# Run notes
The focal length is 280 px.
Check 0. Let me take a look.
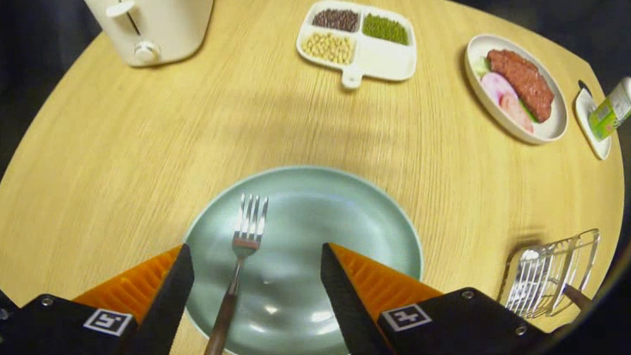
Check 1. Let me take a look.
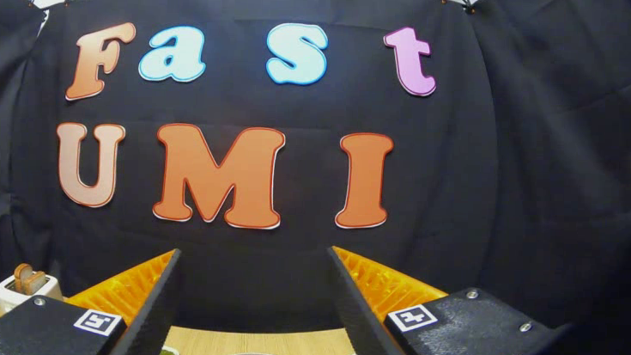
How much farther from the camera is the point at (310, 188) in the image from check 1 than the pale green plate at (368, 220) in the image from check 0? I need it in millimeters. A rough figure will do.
521 mm

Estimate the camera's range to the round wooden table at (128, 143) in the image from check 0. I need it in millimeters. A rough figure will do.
283 mm

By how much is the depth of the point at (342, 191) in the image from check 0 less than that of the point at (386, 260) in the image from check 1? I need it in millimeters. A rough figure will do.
572 mm

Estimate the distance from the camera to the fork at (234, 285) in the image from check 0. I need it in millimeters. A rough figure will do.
227 mm

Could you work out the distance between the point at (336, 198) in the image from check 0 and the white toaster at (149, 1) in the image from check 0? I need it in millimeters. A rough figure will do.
319 mm

